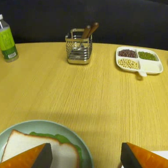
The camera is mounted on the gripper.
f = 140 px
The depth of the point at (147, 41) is 58.9 cm.
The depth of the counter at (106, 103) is 33.2 cm.
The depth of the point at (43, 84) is 39.3 cm.
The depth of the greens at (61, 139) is 24.1 cm.
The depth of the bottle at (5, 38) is 44.0 cm.
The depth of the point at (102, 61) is 47.1 cm.
